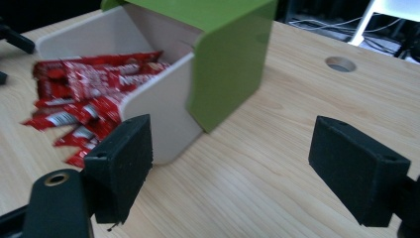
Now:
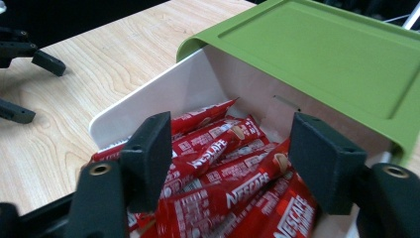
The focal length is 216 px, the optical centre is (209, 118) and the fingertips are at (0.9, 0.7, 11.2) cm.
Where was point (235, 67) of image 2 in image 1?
[152, 23]
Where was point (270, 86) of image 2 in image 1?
[175, 33]
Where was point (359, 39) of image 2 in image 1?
out of view
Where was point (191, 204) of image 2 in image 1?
[93, 75]
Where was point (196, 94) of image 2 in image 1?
[125, 42]
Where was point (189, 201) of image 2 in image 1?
[92, 72]
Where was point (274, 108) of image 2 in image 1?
[180, 50]
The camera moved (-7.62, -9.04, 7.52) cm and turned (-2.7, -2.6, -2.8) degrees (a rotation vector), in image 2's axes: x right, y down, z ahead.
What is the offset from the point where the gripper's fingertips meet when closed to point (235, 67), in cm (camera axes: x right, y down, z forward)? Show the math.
Match in image 1: (152, 23)
Lens distortion: small
Without the rotation = (152, 23) rotated by (2.7, 2.6, 2.8) degrees = (166, 9)
Shift in x = 166 − 235 = -69 px
Pixels from centre = 166 − 209 = -43 px
Depth = (focal length × move right − pixels from centre × move ahead) / shift = (216 × (-7.62) − (-43) × 7.52) / (-69) = (-1645.92 − (-323.36)) / (-69) = -1322.56 / (-69) = 19.2 cm
Right of the camera = (x − centre x) × depth / focal length = (235 − 209) × 19.2 / 216 = 2.3 cm
Down from the camera = (y − centre y) × depth / focal length = (67 − 118) × 19.2 / 216 = -4.5 cm
From the fingertips = (right, down, depth) − fingertips = (2.3, -4.5, 19.2) − (0.9, 0.7, 11.2) = (1.4, -5.2, 8.0) cm
Between the fingers? no
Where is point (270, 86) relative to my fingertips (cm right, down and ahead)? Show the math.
Match in image 1: (175, 33)
Lens distortion: small
Without the rotation = (175, 33) rotated by (2.7, 2.6, 2.8) degrees = (189, 20)
Shift in x = 189 − 270 = -81 px
Pixels from centre = 189 − 209 = -20 px
Depth = (focal length × move right − pixels from centre × move ahead) / shift = (216 × (-7.62) − (-20) × 7.52) / (-81) = (-1645.92 − (-150.4)) / (-81) = -1495.52 / (-81) = 18.5 cm
Right of the camera = (x − centre x) × depth / focal length = (270 − 209) × 18.5 / 216 = 5.2 cm
Down from the camera = (y − centre y) × depth / focal length = (86 − 118) × 18.5 / 216 = -2.7 cm
From the fingertips = (right, down, depth) − fingertips = (5.2, -2.7, 18.5) − (0.9, 0.7, 11.2) = (4.3, -3.4, 7.3) cm
Between the fingers? no
